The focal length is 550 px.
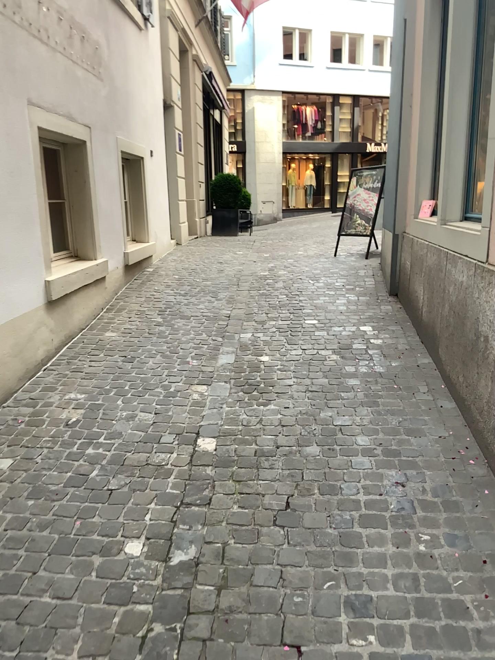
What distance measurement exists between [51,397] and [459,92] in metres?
3.24

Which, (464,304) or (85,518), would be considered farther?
(464,304)

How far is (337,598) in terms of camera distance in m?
1.85

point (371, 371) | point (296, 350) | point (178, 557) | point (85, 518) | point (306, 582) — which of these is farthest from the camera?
point (296, 350)

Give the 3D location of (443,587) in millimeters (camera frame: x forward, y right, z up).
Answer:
(1856, 667, -897)

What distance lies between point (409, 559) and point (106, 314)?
3.60 m

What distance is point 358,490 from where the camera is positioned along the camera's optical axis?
2400 mm

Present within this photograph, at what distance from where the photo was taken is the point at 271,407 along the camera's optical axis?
3.19 meters

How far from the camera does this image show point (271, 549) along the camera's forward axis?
209 centimetres

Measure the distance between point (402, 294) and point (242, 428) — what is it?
2.57 metres

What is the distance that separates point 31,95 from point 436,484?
343cm

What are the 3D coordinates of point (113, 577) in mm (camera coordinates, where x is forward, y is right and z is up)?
(1975, -479, -918)

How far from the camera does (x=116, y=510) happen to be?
233 cm

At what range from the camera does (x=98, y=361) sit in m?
3.90

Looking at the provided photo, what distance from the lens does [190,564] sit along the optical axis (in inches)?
79.9

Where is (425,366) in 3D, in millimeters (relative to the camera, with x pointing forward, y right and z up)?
(3613, 1179, -286)

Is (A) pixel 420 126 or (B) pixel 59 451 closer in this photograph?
(B) pixel 59 451

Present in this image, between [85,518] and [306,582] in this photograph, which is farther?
[85,518]

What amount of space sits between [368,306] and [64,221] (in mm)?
2779

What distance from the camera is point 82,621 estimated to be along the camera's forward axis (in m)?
1.80

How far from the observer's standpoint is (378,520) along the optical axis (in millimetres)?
2201

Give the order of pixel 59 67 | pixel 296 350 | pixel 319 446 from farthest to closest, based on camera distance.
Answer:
1. pixel 59 67
2. pixel 296 350
3. pixel 319 446

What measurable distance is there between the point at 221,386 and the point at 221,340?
0.86m
